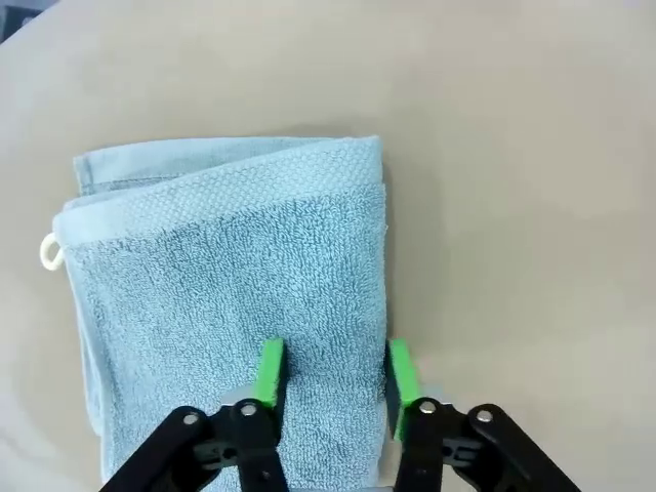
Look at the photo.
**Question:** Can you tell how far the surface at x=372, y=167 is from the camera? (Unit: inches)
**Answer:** Roughly 4.9 inches from the viewpoint.

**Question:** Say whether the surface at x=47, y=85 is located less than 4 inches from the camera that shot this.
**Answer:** no

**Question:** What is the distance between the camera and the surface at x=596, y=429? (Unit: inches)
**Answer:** About 5.9 inches.

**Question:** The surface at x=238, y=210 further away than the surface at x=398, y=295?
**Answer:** no

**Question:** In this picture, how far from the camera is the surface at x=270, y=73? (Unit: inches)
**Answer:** 5.9 inches.

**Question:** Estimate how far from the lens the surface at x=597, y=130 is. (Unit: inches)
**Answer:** Approximately 5.0 inches.

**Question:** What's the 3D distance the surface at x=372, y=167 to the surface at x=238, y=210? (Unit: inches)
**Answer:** Roughly 2.0 inches in a straight line.

